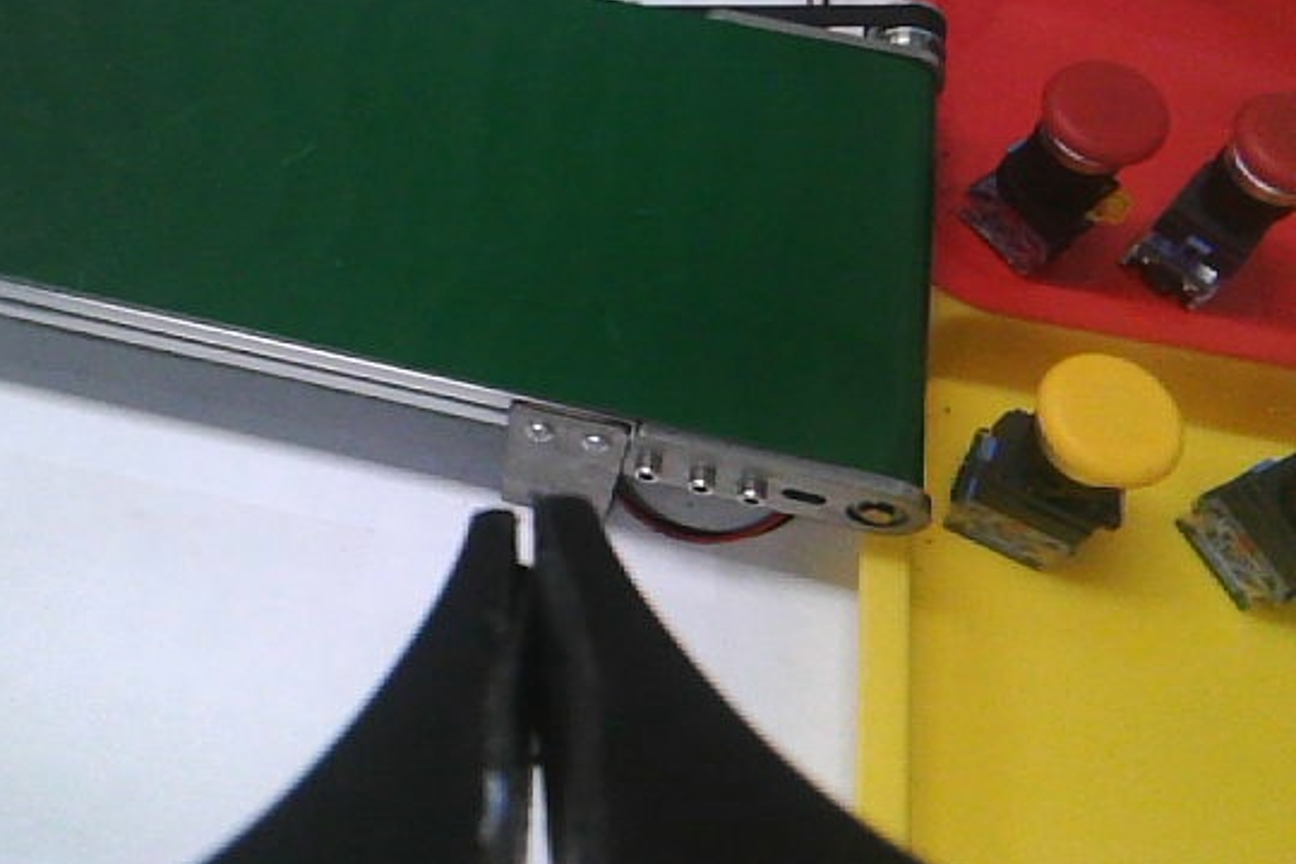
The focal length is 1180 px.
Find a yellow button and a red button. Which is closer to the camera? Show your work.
Yellow button: at (1112, 428), depth ≈ 31.0 cm
Red button: at (1100, 109), depth ≈ 36.2 cm
Compare the depths: 31.0 < 36.2
Answer: yellow button
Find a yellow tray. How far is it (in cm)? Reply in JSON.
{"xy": [1086, 716], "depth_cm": 34.6}
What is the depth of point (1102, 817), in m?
0.332
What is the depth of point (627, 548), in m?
0.367
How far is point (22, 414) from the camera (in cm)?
37.6
